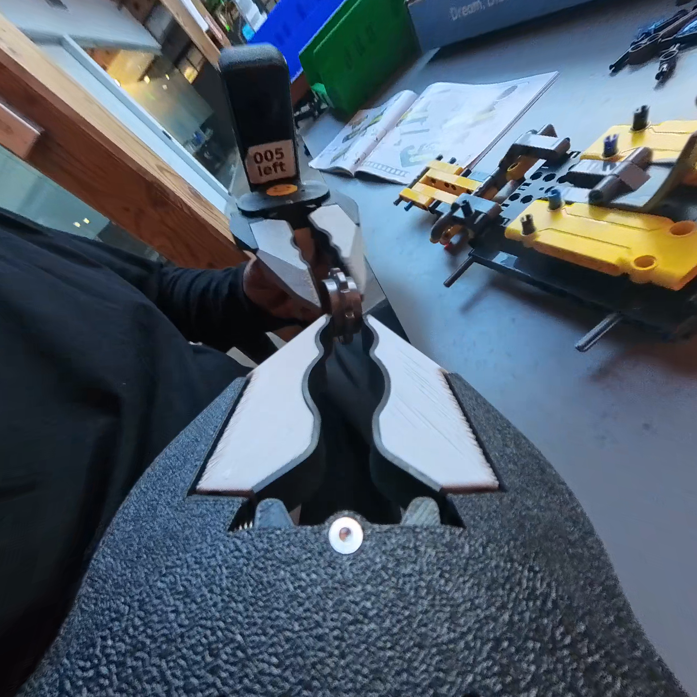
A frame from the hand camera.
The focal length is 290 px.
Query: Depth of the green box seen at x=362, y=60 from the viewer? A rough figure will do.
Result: 19in.
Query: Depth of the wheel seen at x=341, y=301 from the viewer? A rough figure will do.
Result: 6in.
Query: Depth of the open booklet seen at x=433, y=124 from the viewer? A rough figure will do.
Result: 12in.
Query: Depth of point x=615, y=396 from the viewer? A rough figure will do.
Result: 5in.
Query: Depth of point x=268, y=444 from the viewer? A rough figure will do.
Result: 3in.
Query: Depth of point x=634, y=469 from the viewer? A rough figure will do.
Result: 4in.
